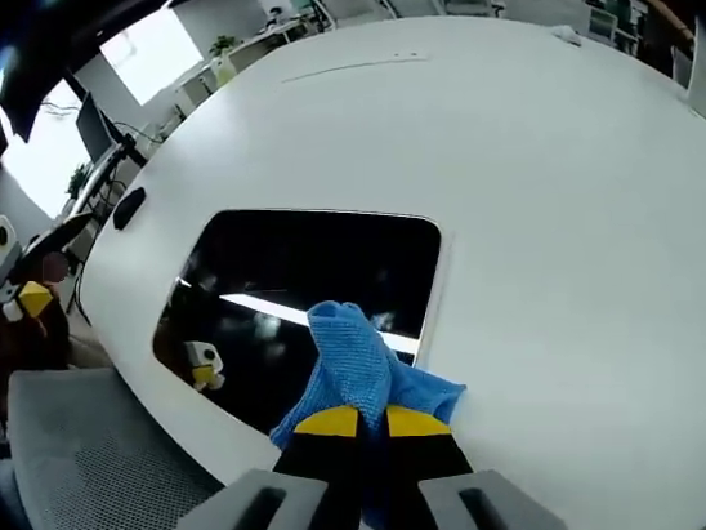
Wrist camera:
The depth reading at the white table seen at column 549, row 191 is 6.4 inches.
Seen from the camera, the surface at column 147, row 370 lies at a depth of 7.4 inches.
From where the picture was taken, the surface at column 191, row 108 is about 124.7 inches away.
